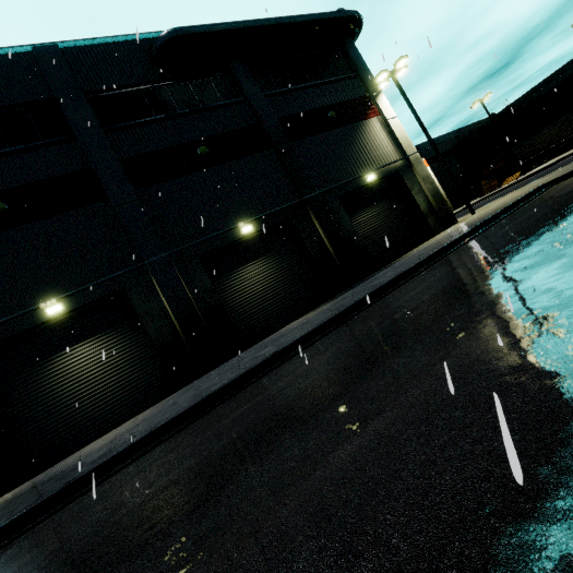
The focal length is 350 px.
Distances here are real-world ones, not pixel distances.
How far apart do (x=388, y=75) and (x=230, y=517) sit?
23957 mm

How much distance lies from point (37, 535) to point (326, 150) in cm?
1813

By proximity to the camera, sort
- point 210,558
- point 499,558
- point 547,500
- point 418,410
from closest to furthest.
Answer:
point 499,558 → point 547,500 → point 210,558 → point 418,410

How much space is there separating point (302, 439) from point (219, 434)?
2364mm

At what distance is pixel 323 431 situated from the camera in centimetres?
385

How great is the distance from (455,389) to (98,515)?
205 inches

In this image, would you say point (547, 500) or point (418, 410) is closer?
point (547, 500)

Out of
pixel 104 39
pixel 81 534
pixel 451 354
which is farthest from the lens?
pixel 104 39

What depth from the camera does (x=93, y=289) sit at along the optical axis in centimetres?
1282

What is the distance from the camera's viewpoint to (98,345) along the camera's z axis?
12.8 meters

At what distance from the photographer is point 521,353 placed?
10.6ft

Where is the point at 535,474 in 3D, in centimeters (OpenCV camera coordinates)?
(135, 101, 194)

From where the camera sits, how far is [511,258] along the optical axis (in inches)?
269

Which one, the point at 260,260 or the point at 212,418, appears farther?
the point at 260,260

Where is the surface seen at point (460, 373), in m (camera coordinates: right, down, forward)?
(1.70, 0.85, 3.47)

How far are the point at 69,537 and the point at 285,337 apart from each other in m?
7.26

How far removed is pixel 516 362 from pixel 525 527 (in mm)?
1738

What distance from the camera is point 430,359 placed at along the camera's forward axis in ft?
13.7

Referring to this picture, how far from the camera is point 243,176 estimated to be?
53.2ft

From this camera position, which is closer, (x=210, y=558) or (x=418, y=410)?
(x=210, y=558)

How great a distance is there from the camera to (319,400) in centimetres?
489

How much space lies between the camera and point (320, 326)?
9.80 metres

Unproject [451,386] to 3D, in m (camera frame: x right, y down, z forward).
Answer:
(1.30, 0.78, 2.79)
